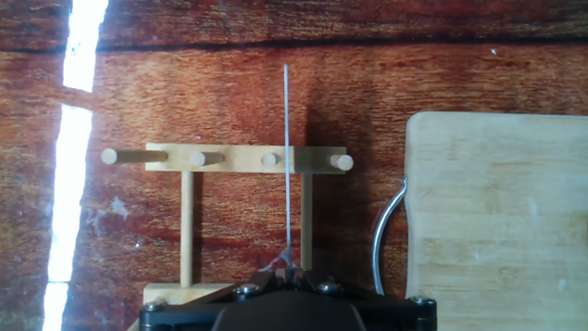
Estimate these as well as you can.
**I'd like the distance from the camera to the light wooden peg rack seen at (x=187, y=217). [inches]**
~13.2 inches

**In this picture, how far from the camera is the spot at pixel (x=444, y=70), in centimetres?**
~34.3 centimetres

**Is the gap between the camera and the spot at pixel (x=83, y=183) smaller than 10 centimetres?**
no

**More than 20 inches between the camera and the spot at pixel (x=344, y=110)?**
no

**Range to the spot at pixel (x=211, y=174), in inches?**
~13.4 inches

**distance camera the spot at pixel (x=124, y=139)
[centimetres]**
~34.2 centimetres

